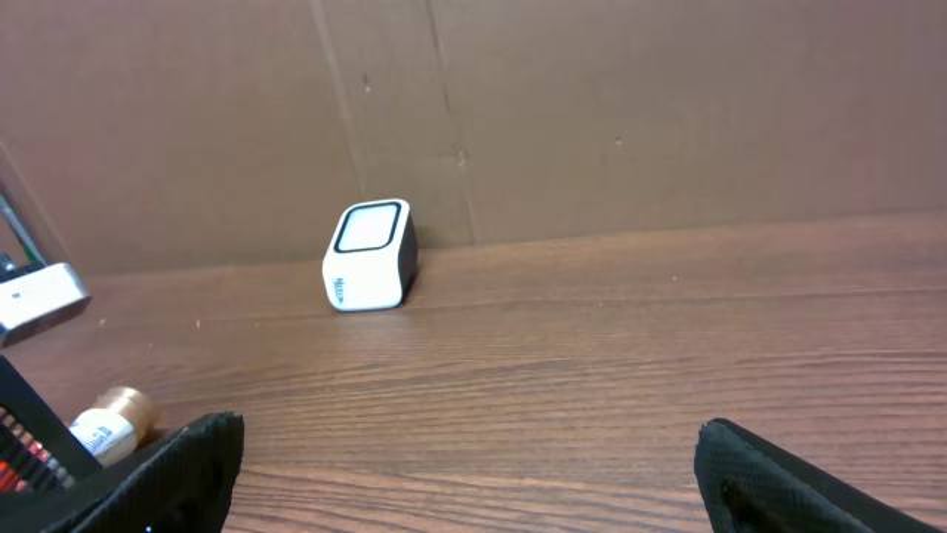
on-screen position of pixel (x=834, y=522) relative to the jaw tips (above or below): below
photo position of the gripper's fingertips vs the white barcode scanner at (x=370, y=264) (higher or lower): lower
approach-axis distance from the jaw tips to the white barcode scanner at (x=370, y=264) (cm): 40
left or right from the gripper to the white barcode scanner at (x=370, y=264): left
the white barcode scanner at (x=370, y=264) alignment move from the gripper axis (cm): left by 11, then down by 14
